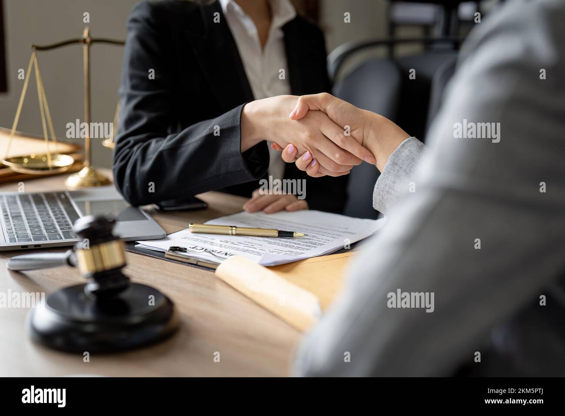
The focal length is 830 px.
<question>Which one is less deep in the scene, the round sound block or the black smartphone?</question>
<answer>The round sound block is nearer.</answer>
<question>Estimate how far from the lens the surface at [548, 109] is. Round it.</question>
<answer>Depth: 61 cm.</answer>
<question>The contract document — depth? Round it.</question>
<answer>Roughly 97 cm from the viewpoint.</answer>
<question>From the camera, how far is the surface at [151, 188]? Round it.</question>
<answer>Looks like 114 cm.</answer>
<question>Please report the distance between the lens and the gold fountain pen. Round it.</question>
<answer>Estimated at 102 cm.</answer>
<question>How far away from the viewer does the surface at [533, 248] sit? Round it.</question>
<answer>The depth is 62 cm.</answer>
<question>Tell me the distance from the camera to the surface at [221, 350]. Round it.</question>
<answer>Approximately 76 cm.</answer>
